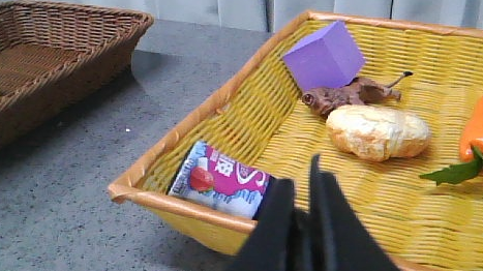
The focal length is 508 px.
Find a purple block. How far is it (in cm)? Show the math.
Pixel: (323, 57)
Edges: (295, 78), (355, 43)
Apparent size = sqrt((355 - 295)^2 + (78 - 43)^2) = 69 px
Real size: about 7.9 cm
Depth = focal length * real size / apparent size = 508 * 7.9 / 69 = 58.2 cm
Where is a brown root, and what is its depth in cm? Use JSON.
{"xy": [346, 95], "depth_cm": 53.5}
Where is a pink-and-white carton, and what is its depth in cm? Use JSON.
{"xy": [223, 179], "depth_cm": 35.6}
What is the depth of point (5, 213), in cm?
41.8
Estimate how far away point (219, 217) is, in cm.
31.4
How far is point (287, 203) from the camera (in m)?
0.098
